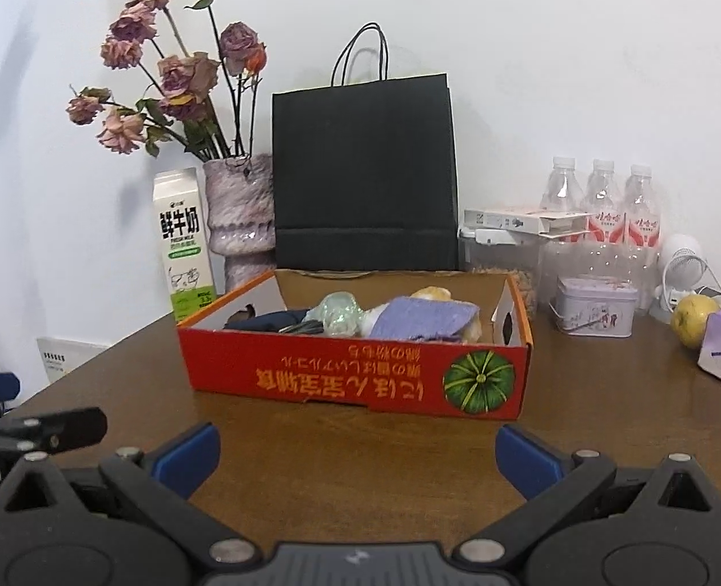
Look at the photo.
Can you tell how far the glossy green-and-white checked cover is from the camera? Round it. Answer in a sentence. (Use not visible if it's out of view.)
not visible
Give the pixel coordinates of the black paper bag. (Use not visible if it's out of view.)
x=364, y=171
